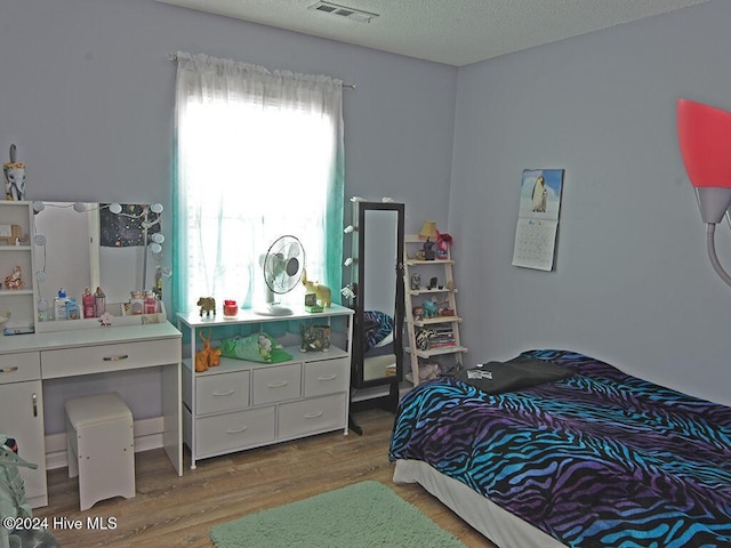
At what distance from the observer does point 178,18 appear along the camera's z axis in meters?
3.16

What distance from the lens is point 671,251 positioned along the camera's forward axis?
9.73ft

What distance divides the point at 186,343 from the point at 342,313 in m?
0.98

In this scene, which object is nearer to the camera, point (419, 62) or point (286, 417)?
point (286, 417)

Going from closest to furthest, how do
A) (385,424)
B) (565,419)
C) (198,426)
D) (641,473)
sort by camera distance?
(641,473) → (565,419) → (198,426) → (385,424)

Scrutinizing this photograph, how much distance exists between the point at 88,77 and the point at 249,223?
1163 mm

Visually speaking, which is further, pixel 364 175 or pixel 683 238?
pixel 364 175

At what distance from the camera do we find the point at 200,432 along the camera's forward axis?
3.16 meters

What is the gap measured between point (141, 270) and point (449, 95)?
2.59 m

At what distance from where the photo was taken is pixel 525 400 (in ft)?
9.29

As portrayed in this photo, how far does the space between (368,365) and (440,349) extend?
63cm

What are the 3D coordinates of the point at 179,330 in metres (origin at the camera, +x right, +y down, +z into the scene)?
(-1.07, 0.33, 3.23)

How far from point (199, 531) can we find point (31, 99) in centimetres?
230

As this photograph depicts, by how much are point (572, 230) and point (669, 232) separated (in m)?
0.60

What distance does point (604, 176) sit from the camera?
129 inches

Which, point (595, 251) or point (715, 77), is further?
point (595, 251)

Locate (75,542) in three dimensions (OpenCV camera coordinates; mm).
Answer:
(-1261, 1172, 2439)

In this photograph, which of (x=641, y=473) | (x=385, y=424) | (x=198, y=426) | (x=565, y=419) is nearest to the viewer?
(x=641, y=473)

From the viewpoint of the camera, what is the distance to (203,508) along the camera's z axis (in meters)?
2.74

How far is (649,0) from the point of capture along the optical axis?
9.03 ft

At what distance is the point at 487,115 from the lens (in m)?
4.07

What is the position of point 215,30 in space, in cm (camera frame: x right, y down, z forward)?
(-88, -142, 327)

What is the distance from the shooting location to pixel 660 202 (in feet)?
9.87
